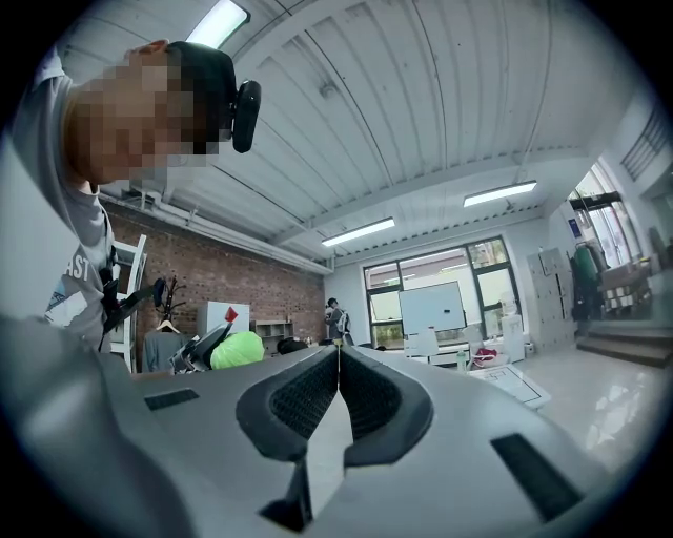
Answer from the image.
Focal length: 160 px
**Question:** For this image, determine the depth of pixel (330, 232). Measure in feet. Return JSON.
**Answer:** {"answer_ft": 10.0}

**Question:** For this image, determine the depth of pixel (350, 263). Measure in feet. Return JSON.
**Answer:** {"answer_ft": 14.2}

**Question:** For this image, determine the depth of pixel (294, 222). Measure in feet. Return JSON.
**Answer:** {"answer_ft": 7.3}

